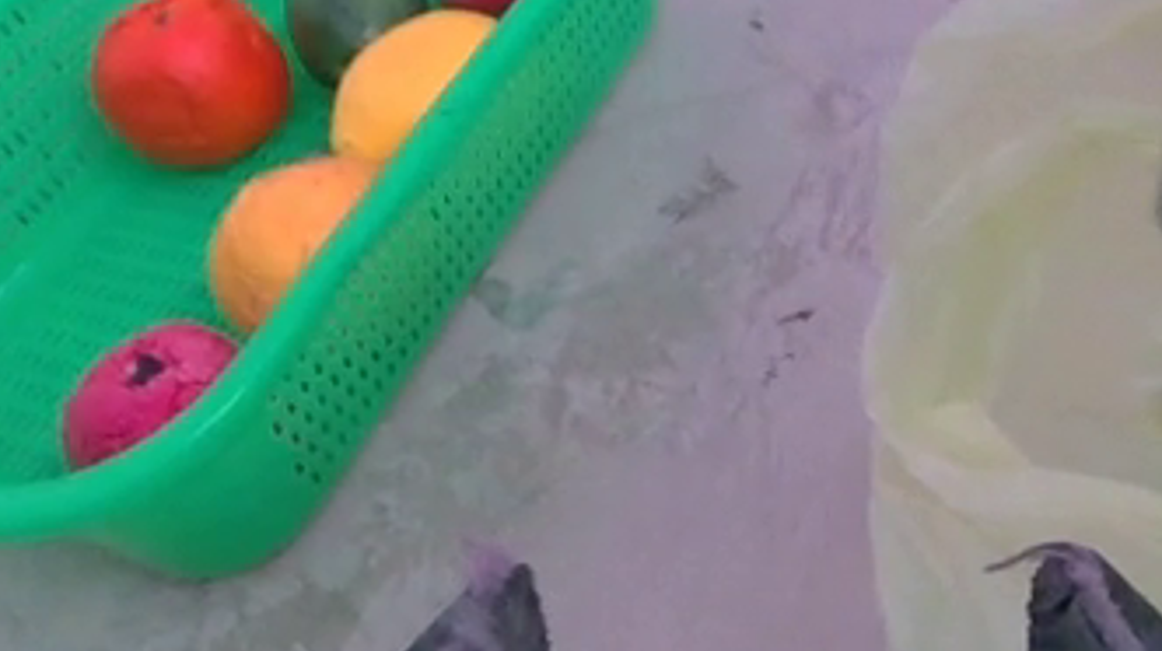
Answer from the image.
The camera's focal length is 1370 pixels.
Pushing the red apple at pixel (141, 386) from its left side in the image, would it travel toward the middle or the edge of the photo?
The middle
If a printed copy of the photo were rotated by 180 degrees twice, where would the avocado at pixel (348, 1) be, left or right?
Left
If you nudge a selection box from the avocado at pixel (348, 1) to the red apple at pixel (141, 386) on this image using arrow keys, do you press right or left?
Left
